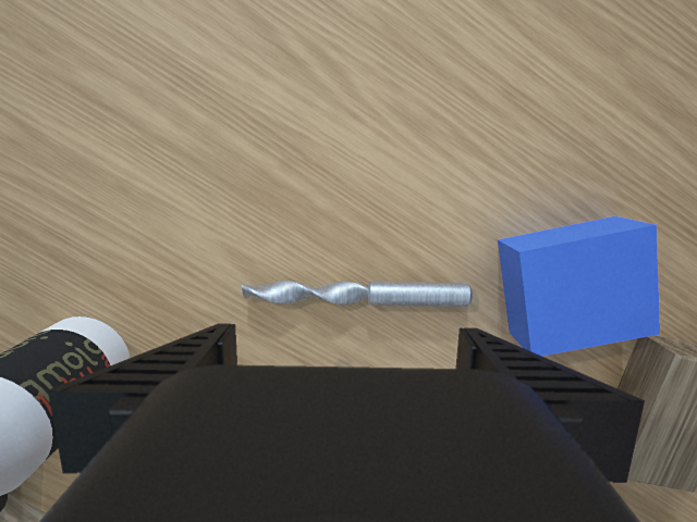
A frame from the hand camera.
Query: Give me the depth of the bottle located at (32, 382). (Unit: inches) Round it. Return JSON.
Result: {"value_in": 6}
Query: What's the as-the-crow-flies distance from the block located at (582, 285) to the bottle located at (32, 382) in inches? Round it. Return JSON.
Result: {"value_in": 8}
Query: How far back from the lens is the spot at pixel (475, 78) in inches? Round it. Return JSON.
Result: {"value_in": 7}
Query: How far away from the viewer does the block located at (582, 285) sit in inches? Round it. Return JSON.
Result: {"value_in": 6}
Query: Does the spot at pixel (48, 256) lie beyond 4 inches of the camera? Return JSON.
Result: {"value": true}
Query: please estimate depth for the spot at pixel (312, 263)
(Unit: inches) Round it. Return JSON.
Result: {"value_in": 7}
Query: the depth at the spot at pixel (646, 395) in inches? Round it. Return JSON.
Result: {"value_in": 7}
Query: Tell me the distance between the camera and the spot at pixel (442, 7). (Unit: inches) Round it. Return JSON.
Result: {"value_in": 6}
